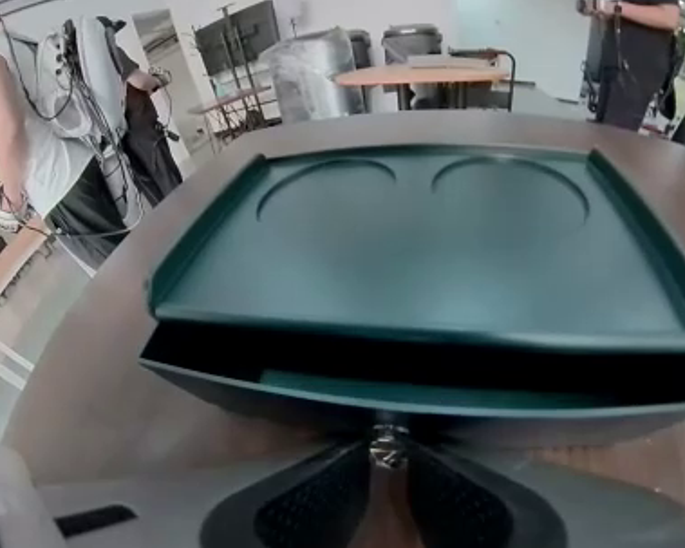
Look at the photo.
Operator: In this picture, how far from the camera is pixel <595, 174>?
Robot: ~12.5 cm.
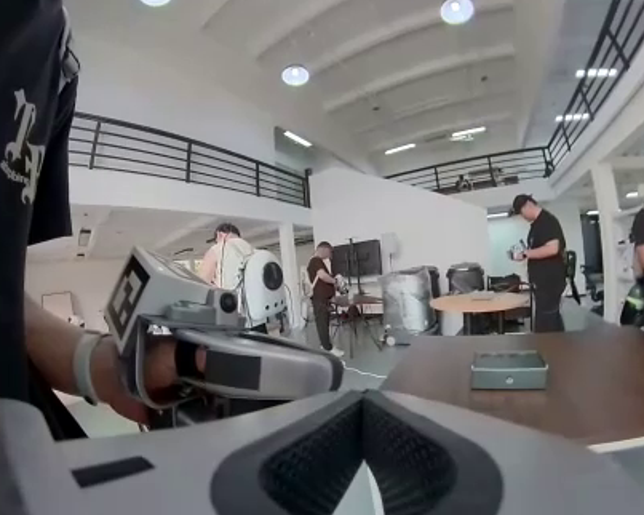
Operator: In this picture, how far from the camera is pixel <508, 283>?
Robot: ~289.1 cm.
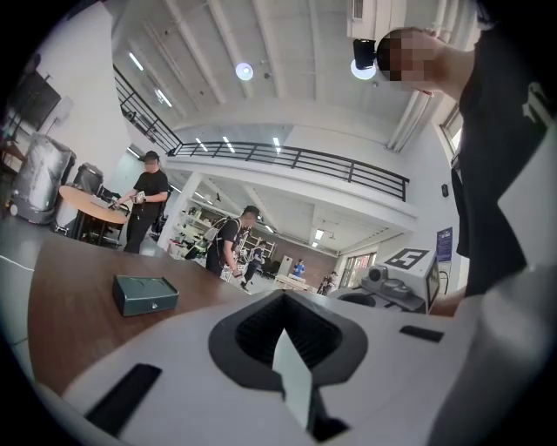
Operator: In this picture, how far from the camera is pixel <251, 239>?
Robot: ~623.4 cm.
